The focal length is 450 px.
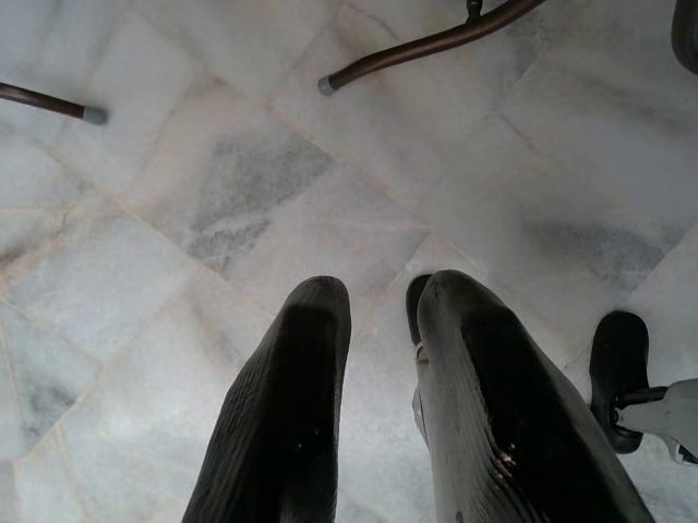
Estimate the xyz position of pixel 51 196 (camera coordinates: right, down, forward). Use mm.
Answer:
(-480, -100, 707)

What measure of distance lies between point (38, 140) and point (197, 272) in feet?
1.116

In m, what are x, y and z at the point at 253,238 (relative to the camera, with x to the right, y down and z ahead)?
(-0.150, -0.032, 0.675)

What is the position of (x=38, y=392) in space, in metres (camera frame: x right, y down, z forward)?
(-0.498, 0.212, 0.703)

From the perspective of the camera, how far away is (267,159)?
2.216 feet

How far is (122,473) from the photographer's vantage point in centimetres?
68.9

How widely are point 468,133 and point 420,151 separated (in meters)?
0.074

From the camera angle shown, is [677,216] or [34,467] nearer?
[677,216]

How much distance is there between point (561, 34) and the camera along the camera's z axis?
64.1 centimetres

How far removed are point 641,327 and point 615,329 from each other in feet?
0.115

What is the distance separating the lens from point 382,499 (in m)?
0.643

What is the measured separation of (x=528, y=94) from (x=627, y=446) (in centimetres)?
51.0

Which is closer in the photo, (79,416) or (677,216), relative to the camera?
(677,216)

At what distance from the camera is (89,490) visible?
0.693 meters

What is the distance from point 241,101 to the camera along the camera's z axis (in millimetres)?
681

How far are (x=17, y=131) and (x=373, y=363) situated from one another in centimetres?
67.3

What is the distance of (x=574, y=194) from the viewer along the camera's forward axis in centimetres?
63.7

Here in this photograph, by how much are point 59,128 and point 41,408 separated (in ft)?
1.463

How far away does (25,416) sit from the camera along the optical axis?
2.308ft

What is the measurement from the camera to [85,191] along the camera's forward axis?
702mm
